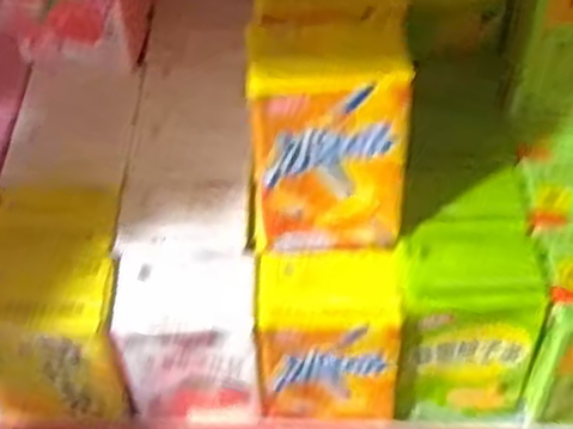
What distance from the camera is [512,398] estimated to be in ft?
1.587

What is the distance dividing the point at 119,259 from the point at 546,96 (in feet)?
0.756

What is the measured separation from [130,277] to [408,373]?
146mm

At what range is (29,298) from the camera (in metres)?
0.428

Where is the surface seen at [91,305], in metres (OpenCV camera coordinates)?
(-0.088, 0.041, 0.426)

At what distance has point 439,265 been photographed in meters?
0.433

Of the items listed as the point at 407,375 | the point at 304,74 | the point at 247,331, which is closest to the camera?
the point at 304,74

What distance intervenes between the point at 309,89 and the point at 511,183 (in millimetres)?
146

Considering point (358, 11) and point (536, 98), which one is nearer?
point (358, 11)

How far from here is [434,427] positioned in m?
0.483

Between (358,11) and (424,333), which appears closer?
(358,11)

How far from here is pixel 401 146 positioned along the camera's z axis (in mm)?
392

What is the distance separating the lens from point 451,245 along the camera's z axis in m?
0.441

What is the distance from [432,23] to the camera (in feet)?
1.605

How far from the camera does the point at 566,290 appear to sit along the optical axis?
42.4 cm

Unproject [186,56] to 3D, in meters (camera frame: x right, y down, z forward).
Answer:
(-0.056, -0.088, 0.521)

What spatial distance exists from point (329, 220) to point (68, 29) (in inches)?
7.30

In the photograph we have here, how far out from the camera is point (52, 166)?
1.573ft

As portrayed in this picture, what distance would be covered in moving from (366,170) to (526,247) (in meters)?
0.092

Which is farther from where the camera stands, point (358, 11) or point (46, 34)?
point (46, 34)

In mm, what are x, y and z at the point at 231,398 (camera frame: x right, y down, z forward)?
(-27, 90, 468)

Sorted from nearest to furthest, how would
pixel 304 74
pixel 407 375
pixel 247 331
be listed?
pixel 304 74 < pixel 247 331 < pixel 407 375
